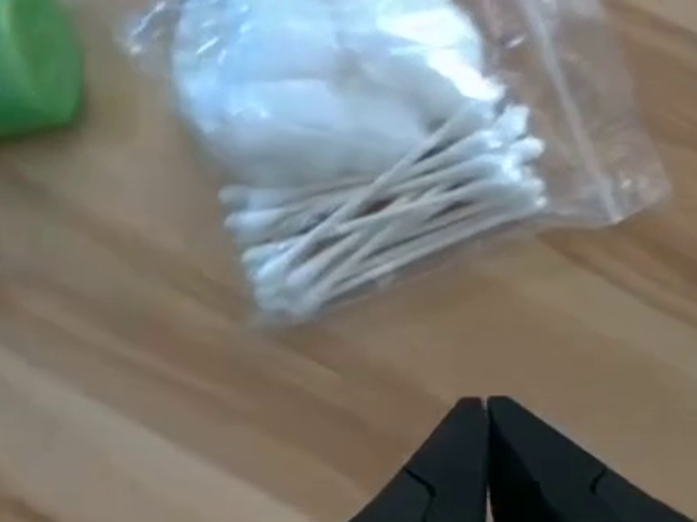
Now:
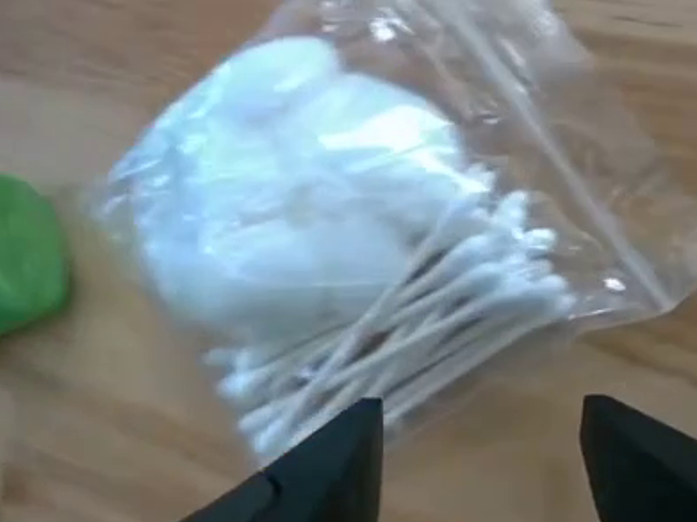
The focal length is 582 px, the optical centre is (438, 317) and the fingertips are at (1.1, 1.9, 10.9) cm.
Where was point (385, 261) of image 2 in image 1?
[407, 136]
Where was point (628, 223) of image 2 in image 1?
[601, 150]
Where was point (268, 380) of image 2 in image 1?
[278, 221]
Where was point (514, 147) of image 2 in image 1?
[528, 69]
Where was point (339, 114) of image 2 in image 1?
[394, 1]
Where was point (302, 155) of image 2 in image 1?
[354, 30]
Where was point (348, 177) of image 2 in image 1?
[391, 58]
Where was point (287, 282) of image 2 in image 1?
[321, 135]
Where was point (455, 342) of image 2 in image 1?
[448, 217]
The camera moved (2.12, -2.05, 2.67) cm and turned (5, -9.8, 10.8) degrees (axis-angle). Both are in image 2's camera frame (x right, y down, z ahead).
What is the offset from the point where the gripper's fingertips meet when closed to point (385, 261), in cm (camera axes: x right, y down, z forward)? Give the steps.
Same point in image 1: (407, 136)
Lens distortion: small
With the camera's turn undone = (407, 136) rotated by (-5, 9.8, -10.8) degrees = (478, 190)
Disparity in x = 478 - 385 = 93 px
Pixels from centre = 478 - 438 = 40 px
Depth = (focal length * move right - pixels from centre * move ahead) / disparity = (582 * 2.12 - 40 * 2.67) / 93 = (1233.84 - 106.8) / 93 = 1127.04 / 93 = 12.1 cm
Right of the camera = (x - centre x) * depth / focal length = (385 - 438) * 12.1 / 582 = -1.1 cm
Down from the camera = (y - centre y) * depth / focal length = (261 - 317) * 12.1 / 582 = -1.2 cm
Offset = (right, down, depth) - fingertips = (-1.1, -1.2, 12.1) - (1.1, 1.9, 10.9) = (-2.2, -3.1, 1.2) cm
Would closing now pinch that exact spot? no
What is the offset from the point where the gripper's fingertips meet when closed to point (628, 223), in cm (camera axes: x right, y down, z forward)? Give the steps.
Same point in image 1: (601, 150)
Lens distortion: small
With the camera's turn undone = (601, 150) rotated by (-5, 9.8, -10.8) degrees = (677, 157)
Disparity in y = 157 - 223 = -66 px
Pixels from centre = 157 - 317 = -160 px
Depth = (focal length * move down - pixels from centre * move ahead) / disparity = (582 * (-2.05) - (-160) * 2.67) / (-66) = (-1193.1 - (-427.2)) / (-66) = -765.9 / (-66) = 11.6 cm
Right of the camera = (x - centre x) * depth / focal length = (628 - 438) * 11.6 / 582 = 3.8 cm
Down from the camera = (y - centre y) * depth / focal length = (223 - 317) * 11.6 / 582 = -1.9 cm
Offset = (right, down, depth) - fingertips = (3.8, -1.9, 11.6) - (1.1, 1.9, 10.9) = (2.7, -3.8, 0.7) cm
Would closing now pinch that exact spot? no
